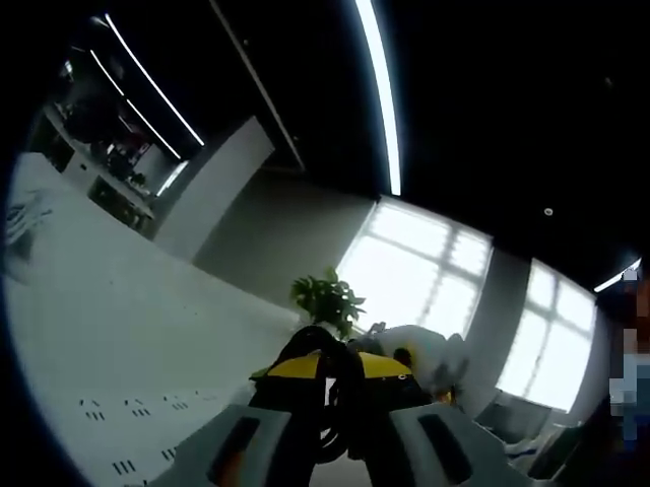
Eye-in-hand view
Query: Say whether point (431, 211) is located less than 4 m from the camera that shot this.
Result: yes
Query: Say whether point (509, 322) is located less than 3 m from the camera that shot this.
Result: yes
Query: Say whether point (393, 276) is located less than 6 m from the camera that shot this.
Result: yes
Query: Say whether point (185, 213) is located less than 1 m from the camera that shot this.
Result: no
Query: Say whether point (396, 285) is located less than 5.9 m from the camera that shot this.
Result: yes
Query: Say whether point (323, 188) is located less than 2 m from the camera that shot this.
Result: no
